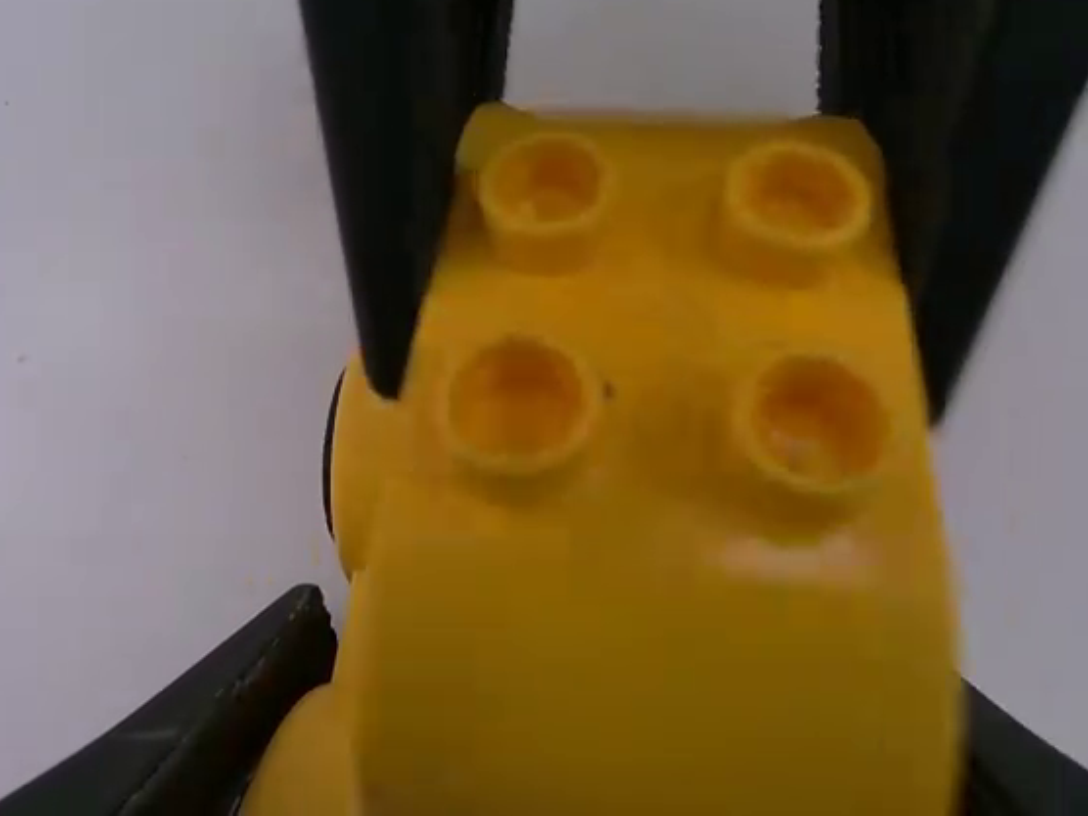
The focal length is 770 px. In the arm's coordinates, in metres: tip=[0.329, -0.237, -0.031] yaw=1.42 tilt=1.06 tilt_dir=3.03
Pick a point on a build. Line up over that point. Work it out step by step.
Build: at (666, 443)
Where the gripper would land: (558, 630)
Error right in the picture ≈ 0.011 m
Error up in the picture ≈ -0.003 m
Picture right, in the arm's axes = (cos(yaw), sin(yaw)) = (cos(1.42), sin(1.42)) = (0.150, 0.989)
Picture up, in the arm's axes = (-sin(yaw), cos(yaw)) = (-0.989, 0.150)
Move = error right · picture right + error up · picture up = 0.011 · (0.150, 0.989) + (-0.003) · (-0.989, 0.150) = (0.005, 0.010) m
Goal = tip + move = (0.329, -0.237) + (0.005, 0.010) = (0.334, -0.227) m
Length of the move = √(0.005² + 0.010²) = 0.011 m
Lined up to begin with (within 0.02 m)? 0.011 < 0.02, so yes
